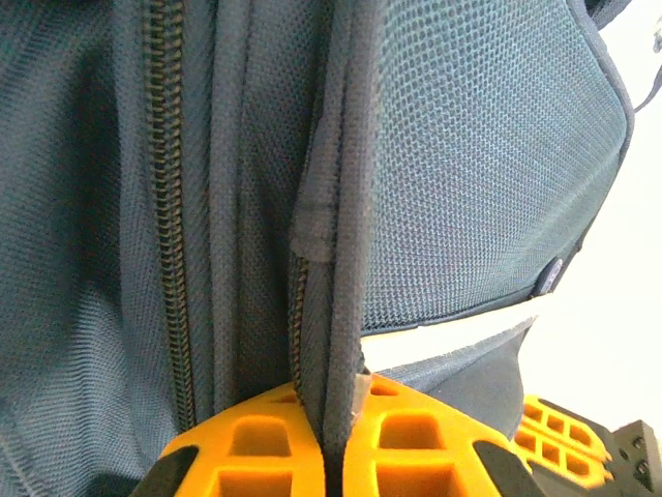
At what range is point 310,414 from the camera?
7.0cm

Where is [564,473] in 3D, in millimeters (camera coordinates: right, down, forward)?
(115, 111, 194)

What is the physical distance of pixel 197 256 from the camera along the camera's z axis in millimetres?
79

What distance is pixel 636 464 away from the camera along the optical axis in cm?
20.5

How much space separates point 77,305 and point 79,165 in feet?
0.117

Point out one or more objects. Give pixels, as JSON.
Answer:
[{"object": "bag", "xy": [475, 155]}]

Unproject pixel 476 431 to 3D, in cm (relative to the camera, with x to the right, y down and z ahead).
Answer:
(2.4, 3.0, 6.5)

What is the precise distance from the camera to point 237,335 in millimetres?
83

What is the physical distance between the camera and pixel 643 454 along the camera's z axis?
0.682 feet

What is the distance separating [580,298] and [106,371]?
2.645 feet

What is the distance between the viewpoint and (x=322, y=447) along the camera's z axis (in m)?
0.064

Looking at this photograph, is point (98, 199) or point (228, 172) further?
point (98, 199)

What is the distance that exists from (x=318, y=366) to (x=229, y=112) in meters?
0.045

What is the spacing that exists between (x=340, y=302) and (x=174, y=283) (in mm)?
37

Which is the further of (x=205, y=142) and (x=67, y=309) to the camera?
(x=67, y=309)

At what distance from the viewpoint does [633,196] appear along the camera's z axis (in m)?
0.712

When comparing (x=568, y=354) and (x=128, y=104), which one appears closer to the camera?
(x=128, y=104)

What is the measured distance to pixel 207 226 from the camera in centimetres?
7.7
